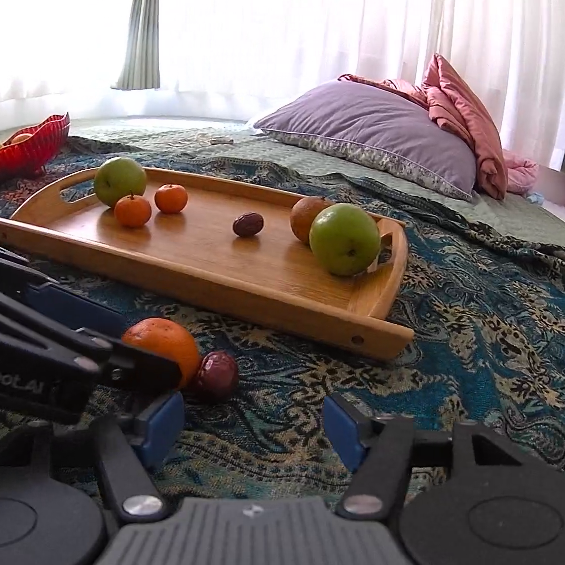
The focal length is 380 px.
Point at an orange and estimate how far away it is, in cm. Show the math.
Location: (158, 336)
Edges: (139, 322), (196, 371)
Apparent size = √((196 − 139)² + (371 − 322)²) = 75 px
Physical size ≈ 3.7 cm
Distance from the camera = focal length × physical size / apparent size = 380 × 3.7 / 75 = 18.7 cm
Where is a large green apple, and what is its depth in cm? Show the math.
Location: (344, 237)
Edges: (318, 213), (369, 264)
Apparent size = √((369 − 318)² + (264 − 213)²) = 72 px
Physical size ≈ 5.7 cm
Distance from the camera = focal length × physical size / apparent size = 380 × 5.7 / 72 = 30.1 cm
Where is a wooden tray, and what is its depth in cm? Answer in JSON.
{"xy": [279, 297], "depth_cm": 22.8}
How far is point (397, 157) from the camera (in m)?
0.850
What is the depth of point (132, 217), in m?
0.329
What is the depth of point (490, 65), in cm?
118.2
